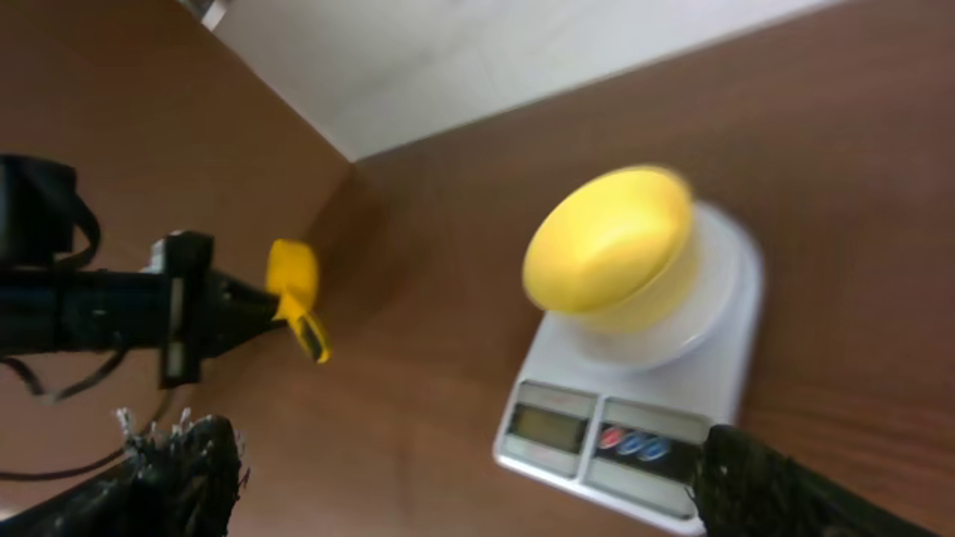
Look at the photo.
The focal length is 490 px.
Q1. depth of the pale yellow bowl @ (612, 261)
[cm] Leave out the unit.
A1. 35.7

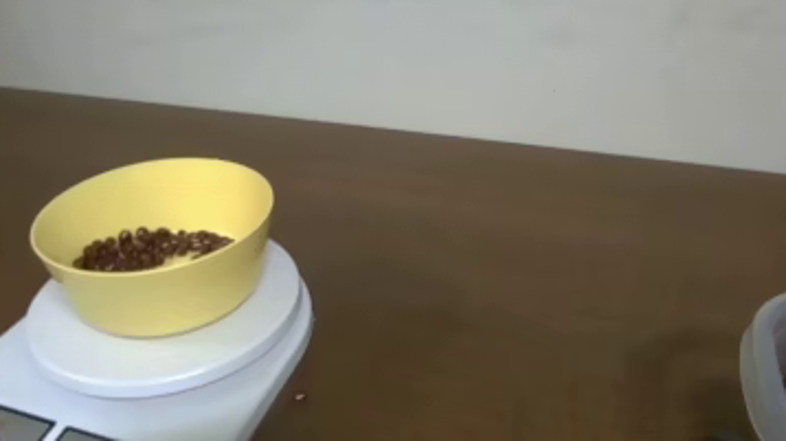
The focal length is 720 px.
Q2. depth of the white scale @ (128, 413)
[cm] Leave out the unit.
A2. 31.9

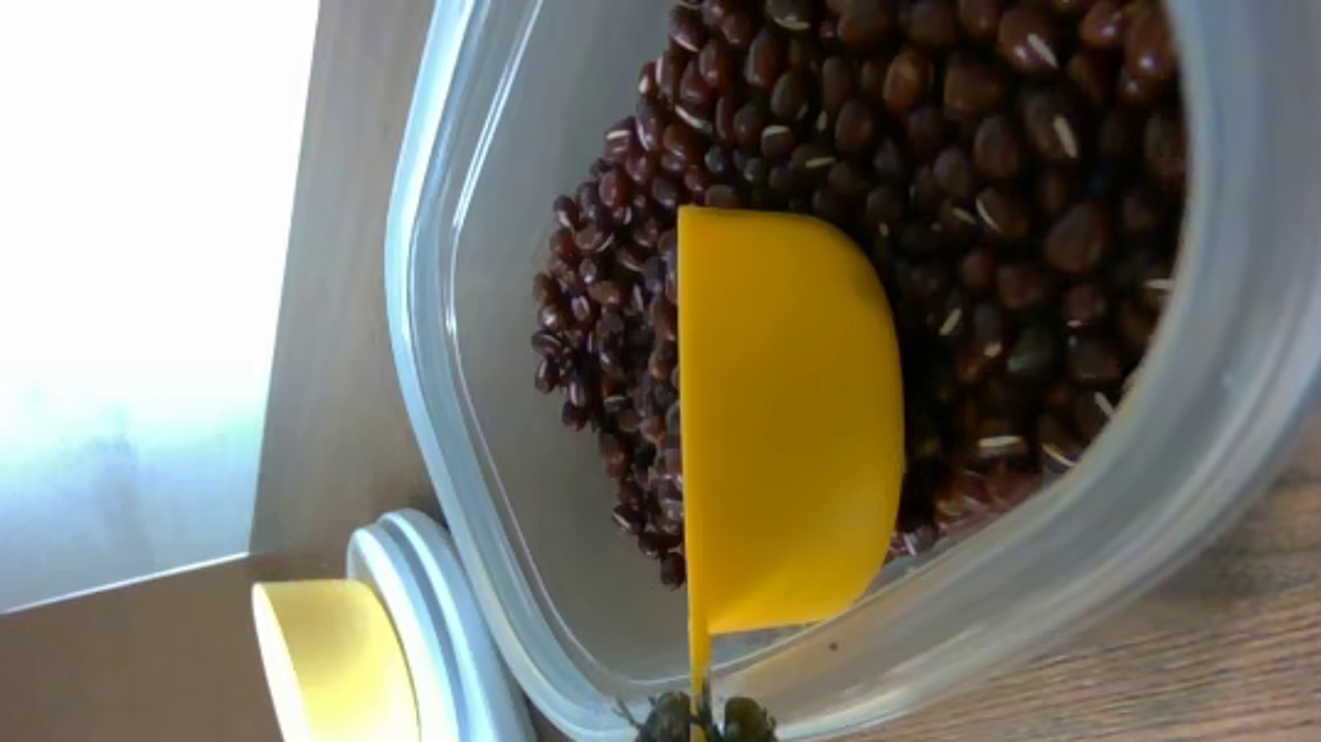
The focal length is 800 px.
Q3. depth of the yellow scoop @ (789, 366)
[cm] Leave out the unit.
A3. 10.1

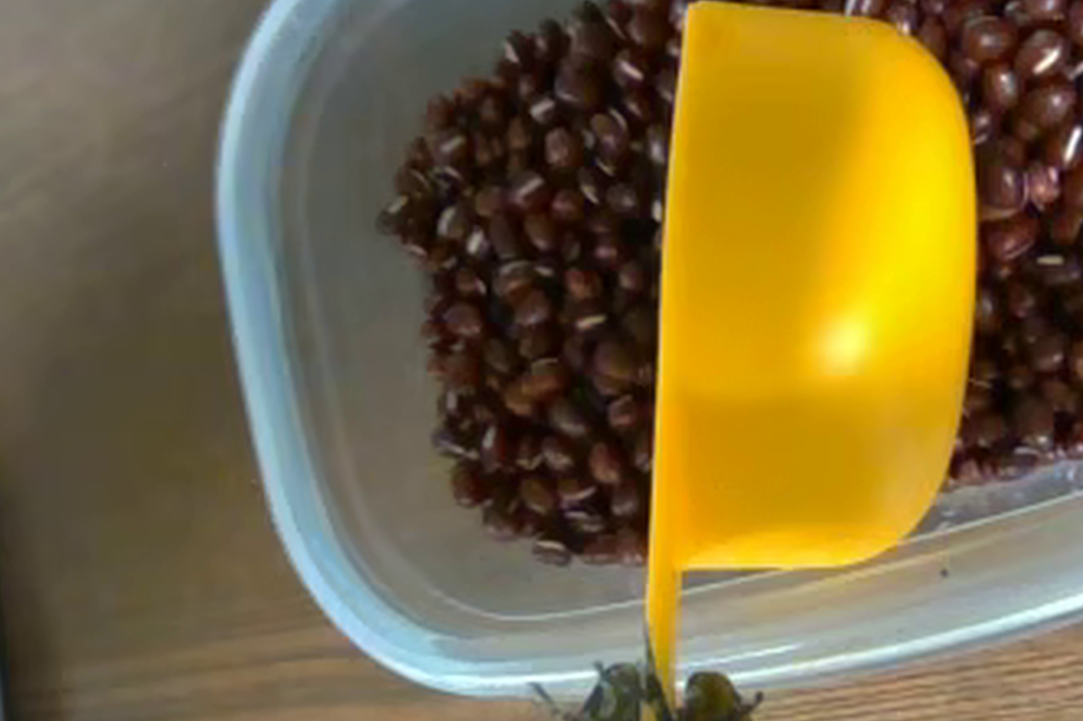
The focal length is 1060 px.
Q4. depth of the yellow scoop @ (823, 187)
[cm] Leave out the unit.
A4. 11.0

